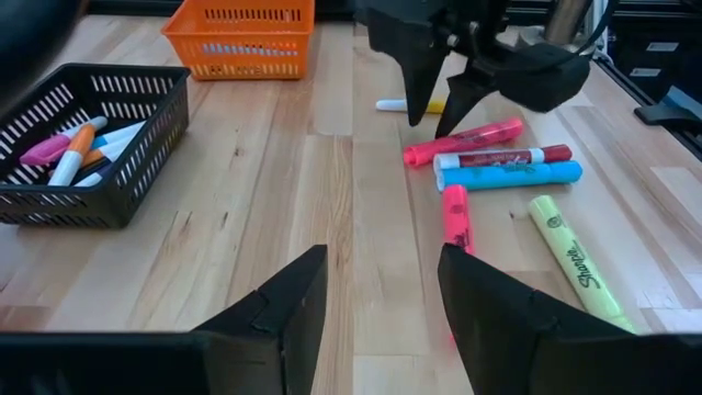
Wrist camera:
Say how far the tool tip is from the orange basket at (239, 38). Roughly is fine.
about 34 centimeters
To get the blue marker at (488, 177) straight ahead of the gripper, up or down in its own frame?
down
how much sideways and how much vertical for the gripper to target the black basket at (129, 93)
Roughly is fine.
21 centimeters left, then 4 centimeters up
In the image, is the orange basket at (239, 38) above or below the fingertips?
above
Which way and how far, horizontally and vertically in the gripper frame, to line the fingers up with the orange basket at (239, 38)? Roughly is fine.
13 centimeters left, then 9 centimeters up
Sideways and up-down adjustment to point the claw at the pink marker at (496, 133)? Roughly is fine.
12 centimeters right, then 0 centimeters up
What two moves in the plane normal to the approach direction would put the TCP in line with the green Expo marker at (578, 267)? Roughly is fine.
13 centimeters right, then 6 centimeters down
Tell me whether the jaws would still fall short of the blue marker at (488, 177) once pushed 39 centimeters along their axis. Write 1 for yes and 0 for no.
0
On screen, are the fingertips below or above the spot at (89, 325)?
above
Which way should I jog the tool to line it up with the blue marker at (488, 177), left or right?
right
